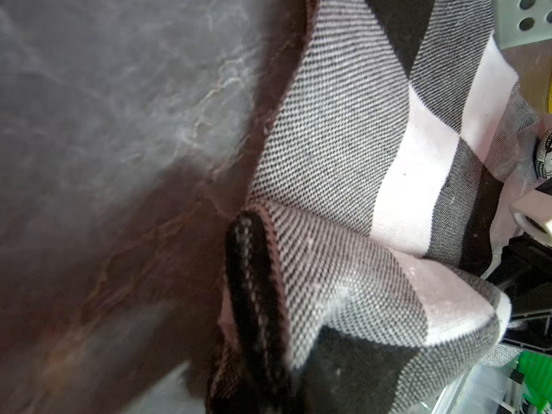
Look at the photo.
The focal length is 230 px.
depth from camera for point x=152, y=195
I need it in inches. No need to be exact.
3 inches
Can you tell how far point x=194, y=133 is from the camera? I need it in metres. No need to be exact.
0.08 metres
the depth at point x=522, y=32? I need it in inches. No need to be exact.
6 inches
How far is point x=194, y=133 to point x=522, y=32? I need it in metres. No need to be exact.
0.23 metres
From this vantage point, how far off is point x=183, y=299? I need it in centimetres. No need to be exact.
9 centimetres
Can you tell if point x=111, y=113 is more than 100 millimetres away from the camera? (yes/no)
no
